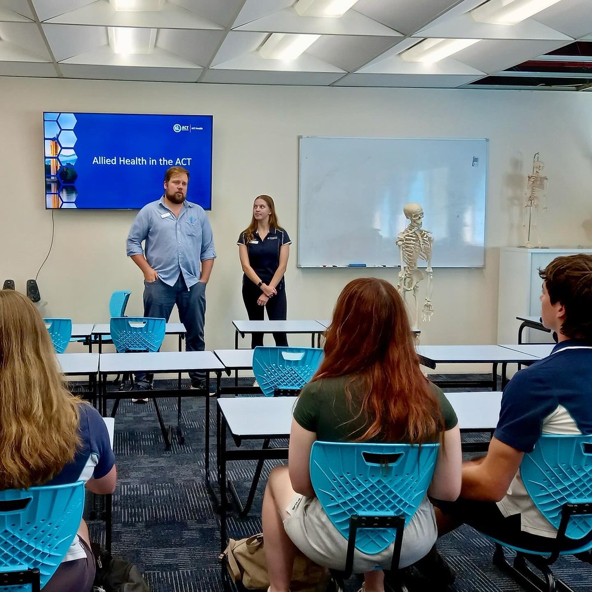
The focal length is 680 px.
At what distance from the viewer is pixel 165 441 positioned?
4.27 m

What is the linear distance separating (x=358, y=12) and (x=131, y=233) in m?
2.31

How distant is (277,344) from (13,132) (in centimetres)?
289

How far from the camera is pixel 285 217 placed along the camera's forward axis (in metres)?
6.33

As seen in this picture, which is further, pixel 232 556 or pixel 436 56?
pixel 436 56

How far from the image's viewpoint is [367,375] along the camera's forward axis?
177 centimetres

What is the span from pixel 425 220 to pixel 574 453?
4802 mm

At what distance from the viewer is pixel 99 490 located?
1794 mm

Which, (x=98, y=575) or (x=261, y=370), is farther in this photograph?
(x=261, y=370)

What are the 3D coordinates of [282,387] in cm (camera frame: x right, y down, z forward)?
(-7, 44, 329)

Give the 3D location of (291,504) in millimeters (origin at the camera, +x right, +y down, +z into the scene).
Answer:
(-14, 605, 1974)

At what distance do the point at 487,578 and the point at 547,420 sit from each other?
107cm

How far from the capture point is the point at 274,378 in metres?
3.28

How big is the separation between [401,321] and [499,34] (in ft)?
11.7

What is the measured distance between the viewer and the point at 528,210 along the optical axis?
667 centimetres

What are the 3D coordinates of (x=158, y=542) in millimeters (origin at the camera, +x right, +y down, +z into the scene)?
(-586, 1049, 2889)

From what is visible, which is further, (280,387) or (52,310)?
(52,310)

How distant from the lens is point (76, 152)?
587 centimetres

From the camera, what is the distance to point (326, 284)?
6.49 metres

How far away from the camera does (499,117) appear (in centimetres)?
655

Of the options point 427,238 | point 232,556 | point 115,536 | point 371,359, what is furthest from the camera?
point 427,238

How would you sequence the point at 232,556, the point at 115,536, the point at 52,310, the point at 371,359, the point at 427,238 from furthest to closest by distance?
the point at 52,310, the point at 427,238, the point at 115,536, the point at 232,556, the point at 371,359

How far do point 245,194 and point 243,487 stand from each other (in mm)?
3333
